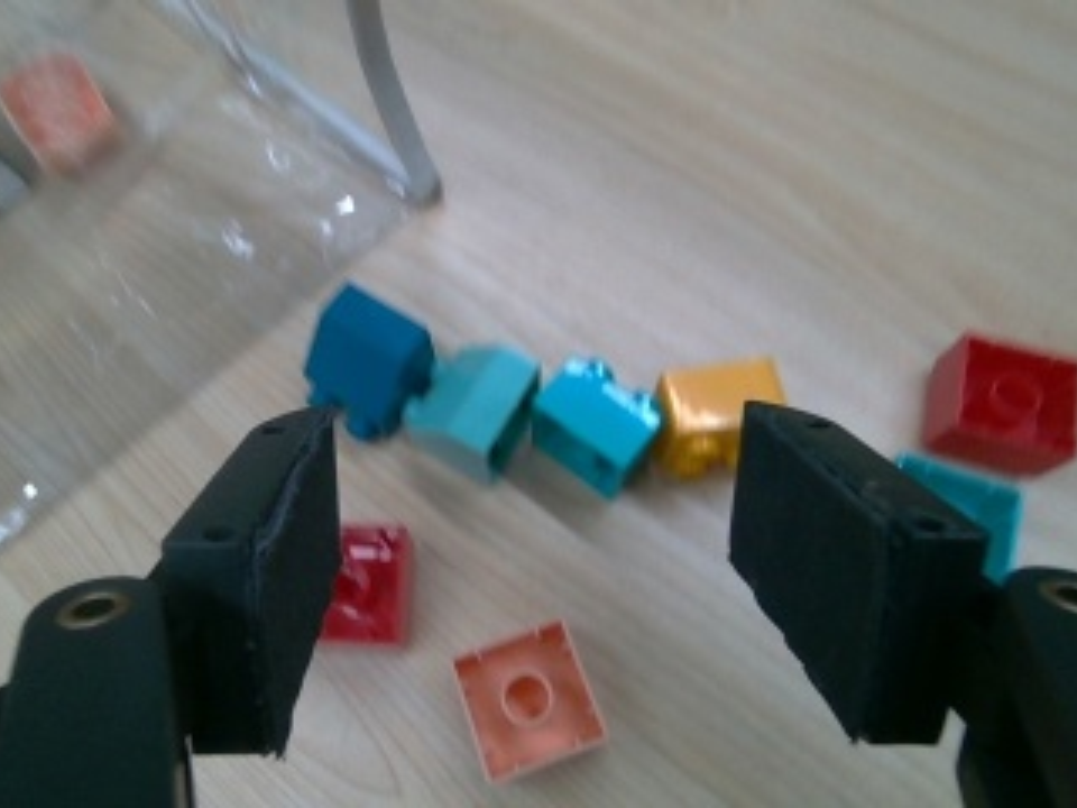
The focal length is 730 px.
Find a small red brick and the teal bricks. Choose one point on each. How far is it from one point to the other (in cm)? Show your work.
Small red brick: pixel (368, 580), depth: about 19.5 cm
Teal bricks: pixel (594, 422), depth: about 19.7 cm
Offset across the image: about 7.4 cm
Depth offset = 19.7 - 19.5 = 0.2 cm
Total distance = sqrt(offset across the image^2 + depth offset^2) = sqrt(7.4^2 + 0.2^2) = 7.4 cm
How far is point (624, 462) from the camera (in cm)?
19.2
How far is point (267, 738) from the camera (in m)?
0.073
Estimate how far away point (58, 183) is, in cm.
28.4
